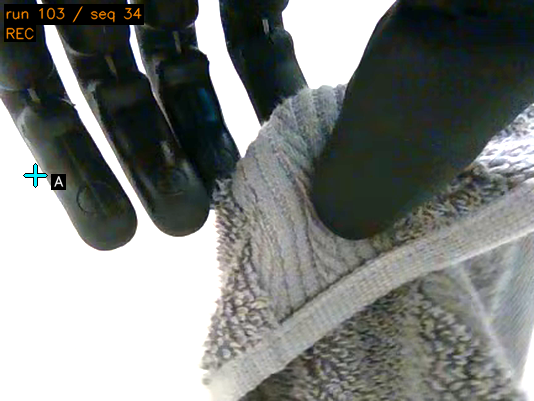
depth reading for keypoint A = 620 millimeters
